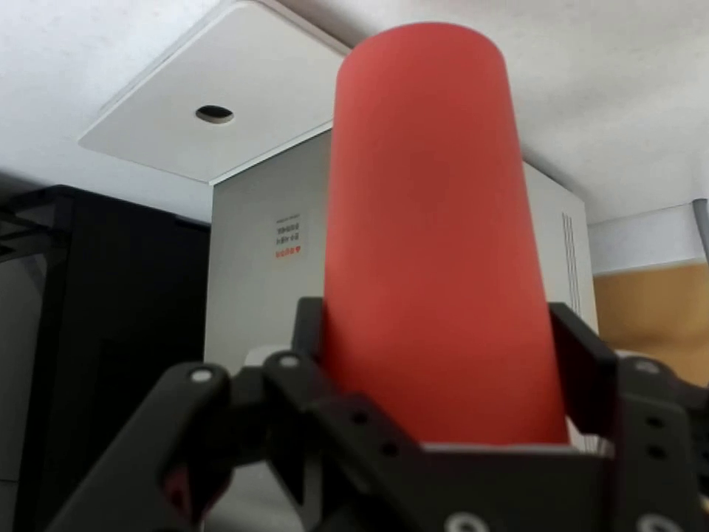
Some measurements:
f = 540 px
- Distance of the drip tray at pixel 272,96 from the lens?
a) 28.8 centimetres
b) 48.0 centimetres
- a)
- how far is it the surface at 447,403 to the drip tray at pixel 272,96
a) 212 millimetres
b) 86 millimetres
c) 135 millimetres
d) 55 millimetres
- a)
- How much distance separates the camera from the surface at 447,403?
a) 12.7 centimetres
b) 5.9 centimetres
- a)
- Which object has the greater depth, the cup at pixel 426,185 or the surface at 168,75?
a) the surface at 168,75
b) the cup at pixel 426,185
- a)
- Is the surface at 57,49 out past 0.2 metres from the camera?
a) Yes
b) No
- a)
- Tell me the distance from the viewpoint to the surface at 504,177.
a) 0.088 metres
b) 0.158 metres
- b)
